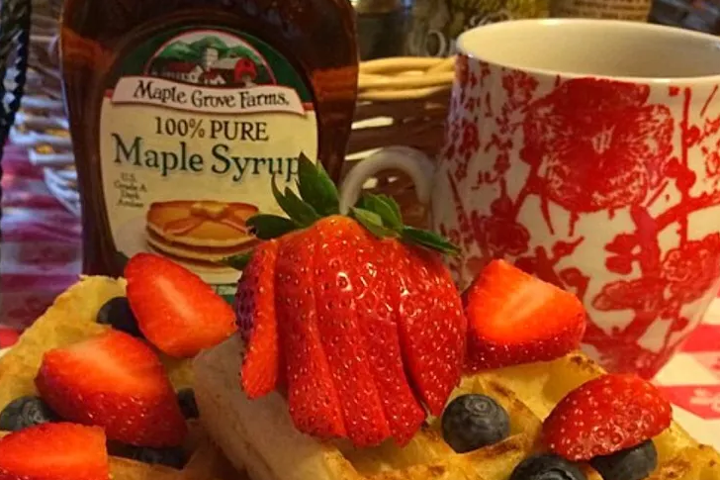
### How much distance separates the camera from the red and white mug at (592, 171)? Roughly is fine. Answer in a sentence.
The camera is 17 inches from the red and white mug at (592, 171).

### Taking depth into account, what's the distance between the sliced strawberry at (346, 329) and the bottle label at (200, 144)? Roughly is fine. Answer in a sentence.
I get 5 inches.

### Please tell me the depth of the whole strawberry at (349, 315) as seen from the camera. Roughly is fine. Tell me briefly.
Estimated at 14 inches.

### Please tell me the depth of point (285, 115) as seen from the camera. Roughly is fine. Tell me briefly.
About 18 inches from the camera.

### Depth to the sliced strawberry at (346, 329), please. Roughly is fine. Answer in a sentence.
That's 14 inches.

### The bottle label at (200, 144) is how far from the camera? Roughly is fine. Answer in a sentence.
The bottle label at (200, 144) sits about 18 inches away.

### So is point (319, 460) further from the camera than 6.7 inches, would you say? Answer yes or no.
yes

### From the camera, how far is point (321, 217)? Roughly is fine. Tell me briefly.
15 inches from the camera.

